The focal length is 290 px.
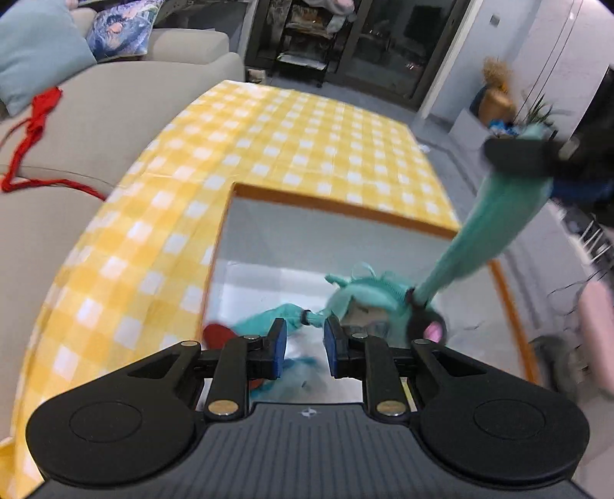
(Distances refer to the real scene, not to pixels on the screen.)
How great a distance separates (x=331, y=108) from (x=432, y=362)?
753 millimetres

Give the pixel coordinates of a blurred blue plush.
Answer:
(297, 364)

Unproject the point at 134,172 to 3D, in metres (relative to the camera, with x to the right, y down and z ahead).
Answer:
(-0.277, -0.135, 0.384)

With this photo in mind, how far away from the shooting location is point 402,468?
0.133ft

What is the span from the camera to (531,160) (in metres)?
0.08

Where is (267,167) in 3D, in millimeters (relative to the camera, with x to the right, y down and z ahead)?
(-67, -146, 451)

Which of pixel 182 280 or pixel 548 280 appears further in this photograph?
pixel 548 280

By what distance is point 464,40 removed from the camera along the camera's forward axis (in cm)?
163.3

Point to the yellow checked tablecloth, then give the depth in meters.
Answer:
(291, 134), 0.545 meters

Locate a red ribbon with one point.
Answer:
(34, 123)

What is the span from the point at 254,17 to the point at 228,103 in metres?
1.92

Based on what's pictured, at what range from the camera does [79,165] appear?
0.36m

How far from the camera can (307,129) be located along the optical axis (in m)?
0.58

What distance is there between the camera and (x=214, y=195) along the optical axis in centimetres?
38.0

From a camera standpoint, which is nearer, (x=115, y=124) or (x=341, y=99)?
(x=115, y=124)

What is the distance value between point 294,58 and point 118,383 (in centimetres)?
246.0

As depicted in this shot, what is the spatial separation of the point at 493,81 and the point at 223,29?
7.205 ft

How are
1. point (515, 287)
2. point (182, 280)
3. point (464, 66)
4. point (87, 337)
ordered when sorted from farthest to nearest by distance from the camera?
point (464, 66) → point (515, 287) → point (182, 280) → point (87, 337)

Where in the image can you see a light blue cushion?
[34,50]

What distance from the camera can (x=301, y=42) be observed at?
1.90 m

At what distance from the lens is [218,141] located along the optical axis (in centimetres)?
47.1

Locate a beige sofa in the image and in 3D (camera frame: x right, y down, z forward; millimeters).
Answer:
(96, 99), at (-516, -382, 475)
